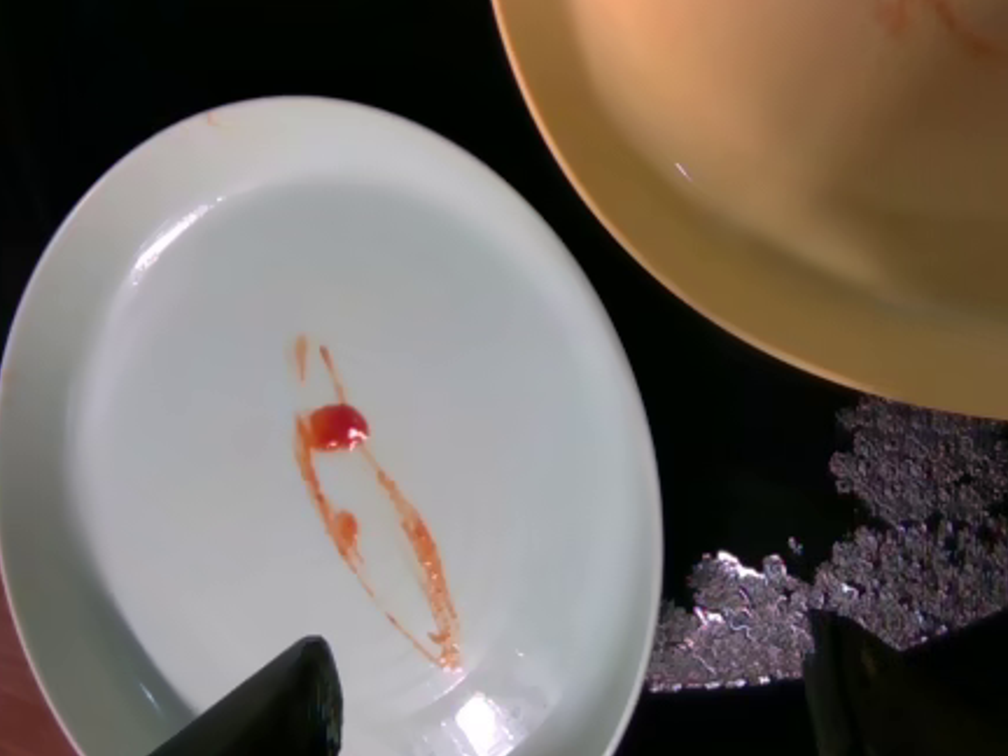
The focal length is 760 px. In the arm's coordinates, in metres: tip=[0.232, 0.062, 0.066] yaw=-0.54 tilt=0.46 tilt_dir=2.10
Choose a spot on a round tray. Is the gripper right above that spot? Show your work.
Round tray: pixel (726, 472)
Where the gripper would land: (665, 549)
Error right in the image ~ 0.005 m
Error up in the image ~ 0.009 m
Image right, in the arm's axes = (cos(yaw), sin(yaw)) = (cos(-0.54), sin(-0.54)) = (0.858, -0.514)
Image up, in the arm's axes = (-sin(yaw), cos(yaw)) = (0.514, 0.858)
Move = error right * image right + error up * image up = 0.005 * (0.858, -0.514) + 0.009 * (0.514, 0.858) = (0.009, 0.005) m
Target = tip + move = (0.232, 0.062) + (0.009, 0.005) = (0.241, 0.067) m
Distance to move = sqrt(0.009**2 + 0.005**2) = 0.010 m
Lined up (within 0.02 m)? 0.010 < 0.02, so yes
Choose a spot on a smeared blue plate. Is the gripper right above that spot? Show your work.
Smeared blue plate: pixel (285, 416)
Where the gripper would land: (665, 549)
Error right in the image ~ -0.101 m
Error up in the image ~ 0.014 m
Image right, in the arm's axes = (cos(yaw), sin(yaw)) = (cos(-0.54), sin(-0.54)) = (0.858, -0.514)
Image up, in the arm's axes = (-sin(yaw), cos(yaw)) = (0.514, 0.858)
Move = error right * image right + error up * image up = -0.101 * (0.858, -0.514) + 0.014 * (0.514, 0.858) = (-0.079, 0.064) m
Target = tip + move = (0.232, 0.062) + (-0.079, 0.064) = (0.153, 0.126) m
Distance to move = sqrt((-0.079)**2 + 0.064**2) = 0.102 m
Lined up (within 0.02 m)? 0.102 >= 0.02, so no
